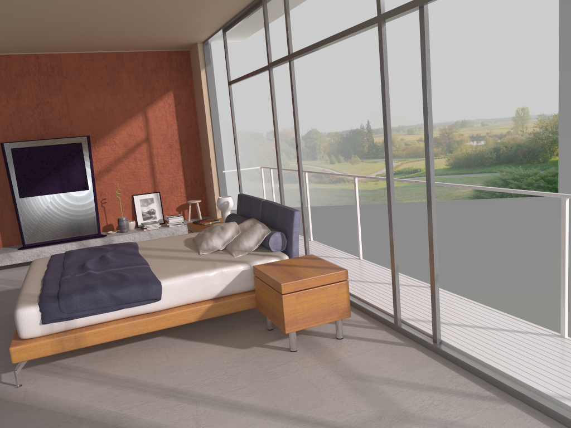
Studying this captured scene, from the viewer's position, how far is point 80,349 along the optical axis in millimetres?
4175

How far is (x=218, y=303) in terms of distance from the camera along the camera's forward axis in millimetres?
4133

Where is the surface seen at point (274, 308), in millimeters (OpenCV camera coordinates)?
(-89, 733, 3834)

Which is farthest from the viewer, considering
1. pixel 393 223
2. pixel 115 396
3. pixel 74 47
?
pixel 74 47

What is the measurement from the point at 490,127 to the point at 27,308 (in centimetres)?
2235

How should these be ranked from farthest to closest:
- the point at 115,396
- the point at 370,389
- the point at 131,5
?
the point at 131,5 → the point at 115,396 → the point at 370,389

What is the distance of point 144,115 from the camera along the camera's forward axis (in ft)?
27.0

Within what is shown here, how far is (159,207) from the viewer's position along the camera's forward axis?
8.45 m

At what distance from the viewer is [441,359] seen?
3445 mm

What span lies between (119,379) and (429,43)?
3.17 metres

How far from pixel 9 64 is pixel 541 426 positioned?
8.02 metres

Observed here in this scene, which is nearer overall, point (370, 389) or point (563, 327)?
point (370, 389)

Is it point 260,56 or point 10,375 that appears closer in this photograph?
point 10,375

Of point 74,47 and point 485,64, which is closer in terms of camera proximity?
point 74,47

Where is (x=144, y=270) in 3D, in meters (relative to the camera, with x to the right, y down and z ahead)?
(-1.22, 0.49, 4.28)

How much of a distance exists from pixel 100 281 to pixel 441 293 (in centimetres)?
297

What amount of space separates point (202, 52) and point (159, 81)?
0.93 m

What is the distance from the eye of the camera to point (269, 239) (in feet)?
14.9

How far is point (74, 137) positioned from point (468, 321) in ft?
20.5

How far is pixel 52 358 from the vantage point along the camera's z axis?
4.05m

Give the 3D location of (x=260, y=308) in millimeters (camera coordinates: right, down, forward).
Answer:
(-214, 796, 4165)

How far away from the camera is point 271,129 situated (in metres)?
25.3

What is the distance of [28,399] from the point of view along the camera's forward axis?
3.41 m
